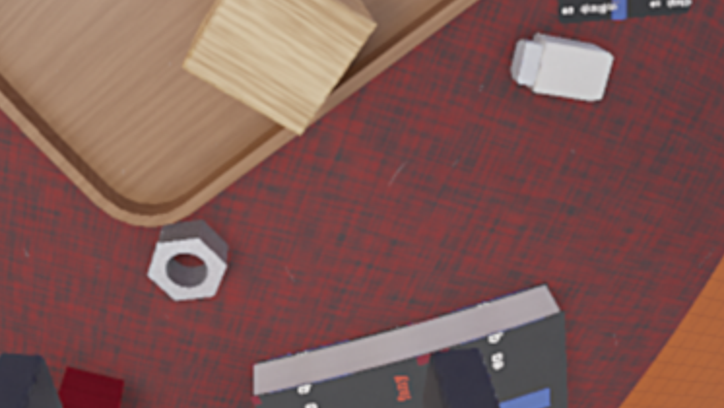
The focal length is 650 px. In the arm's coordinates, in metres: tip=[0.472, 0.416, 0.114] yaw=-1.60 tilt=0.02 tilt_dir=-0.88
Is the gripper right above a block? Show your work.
Block: at (278, 35)
Where the gripper would land: (254, 70)
Gap right in the image ≈ 0.010 m
Gap up in the image ≈ 0.014 m
Image right, in the arm's axes = (cos(yaw), sin(yaw)) = (cos(-1.60), sin(-1.60)) = (-0.029, -1.000)
Image up, in the arm's axes = (-sin(yaw), cos(yaw)) = (1.000, -0.029)
Move = gap right × image right + gap up × image up = 0.010 × (-0.029, -1.000) + 0.014 × (1.000, -0.029) = (0.014, -0.010) m
Goal = tip + move = (0.472, 0.416) + (0.014, -0.010) = (0.486, 0.406) m
Distance to move = √(0.014² + (-0.010)²) = 0.017 m
Lined up (within 0.02 m)? 0.017 < 0.02, so yes
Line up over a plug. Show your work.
Plug: at (561, 67)
Where the gripper would land: (254, 70)
Gap right in the image ≈ 0.155 m
Gap up in the image ≈ -0.015 m
Image right, in the arm's axes = (cos(yaw), sin(yaw)) = (cos(-1.60), sin(-1.60)) = (-0.029, -1.000)
Image up, in the arm's axes = (-sin(yaw), cos(yaw)) = (1.000, -0.029)
Move = gap right × image right + gap up × image up = 0.155 × (-0.029, -1.000) + (-0.015) × (1.000, -0.029) = (-0.019, -0.155) m
Goal = tip + move = (0.472, 0.416) + (-0.019, -0.155) = (0.453, 0.261) m
Distance to move = √((-0.019)² + (-0.155)²) = 0.156 m
Lined up before moving (within 0.02 m)? 0.156 ≥ 0.02, so no
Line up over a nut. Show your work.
Nut: at (181, 274)
Where the gripper would land: (254, 70)
Gap right in the image ≈ -0.049 m
Gap up in the image ≈ -0.137 m
Image right, in the arm's axes = (cos(yaw), sin(yaw)) = (cos(-1.60), sin(-1.60)) = (-0.029, -1.000)
Image up, in the arm's axes = (-sin(yaw), cos(yaw)) = (1.000, -0.029)
Move = gap right × image right + gap up × image up = -0.049 × (-0.029, -1.000) + (-0.137) × (1.000, -0.029) = (-0.136, 0.053) m
Goal = tip + move = (0.472, 0.416) + (-0.136, 0.053) = (0.336, 0.469) m
Distance to move = √((-0.136)² + 0.053²) = 0.146 m
Lined up before moving (within 0.02 m)? 0.146 ≥ 0.02, so no
